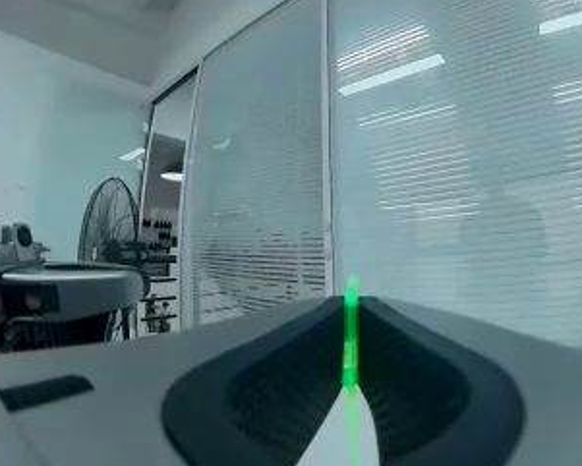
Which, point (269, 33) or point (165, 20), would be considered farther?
point (165, 20)

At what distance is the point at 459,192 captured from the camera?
69.9cm

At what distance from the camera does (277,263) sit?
45.65 inches

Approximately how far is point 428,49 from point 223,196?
1084 millimetres

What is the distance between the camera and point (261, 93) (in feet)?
4.041

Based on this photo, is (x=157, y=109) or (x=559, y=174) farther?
(x=157, y=109)

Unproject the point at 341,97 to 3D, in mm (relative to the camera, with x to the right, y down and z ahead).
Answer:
(170, -478, 950)

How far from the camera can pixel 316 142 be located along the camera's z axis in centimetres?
102.0

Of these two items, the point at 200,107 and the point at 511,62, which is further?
the point at 200,107

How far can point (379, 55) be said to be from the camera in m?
0.836

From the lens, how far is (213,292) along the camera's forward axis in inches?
57.31

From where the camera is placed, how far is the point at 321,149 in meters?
1.001

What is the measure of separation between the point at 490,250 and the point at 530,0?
0.739 m

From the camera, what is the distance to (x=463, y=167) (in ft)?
2.250

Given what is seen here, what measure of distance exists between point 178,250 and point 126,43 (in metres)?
1.885

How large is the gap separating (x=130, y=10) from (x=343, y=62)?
2.370 metres

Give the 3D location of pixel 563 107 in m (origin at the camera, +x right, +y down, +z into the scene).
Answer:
(0.670, -0.279, 0.482)
